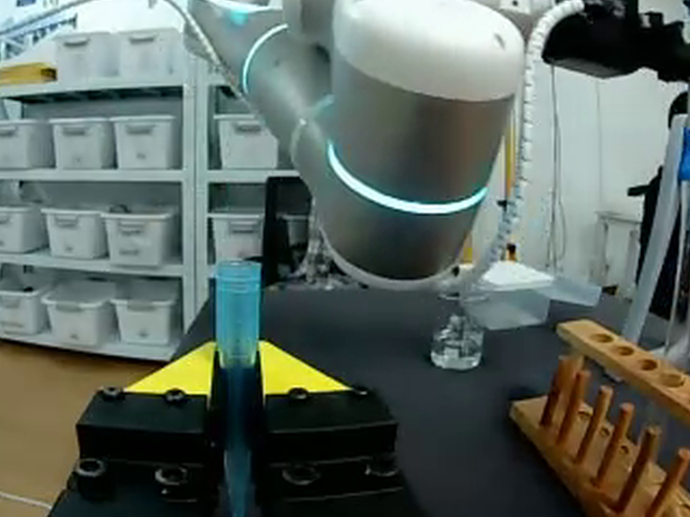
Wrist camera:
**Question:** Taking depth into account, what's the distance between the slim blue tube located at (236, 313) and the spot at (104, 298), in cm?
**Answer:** ~212 centimetres

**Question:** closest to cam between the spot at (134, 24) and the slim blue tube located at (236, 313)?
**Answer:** The slim blue tube located at (236, 313)

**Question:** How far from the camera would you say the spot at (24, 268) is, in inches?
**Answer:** ~83 inches

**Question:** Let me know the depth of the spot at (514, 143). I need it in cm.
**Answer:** ~206 centimetres

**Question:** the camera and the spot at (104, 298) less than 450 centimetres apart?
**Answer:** Yes

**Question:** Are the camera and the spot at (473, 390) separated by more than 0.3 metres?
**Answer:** Yes

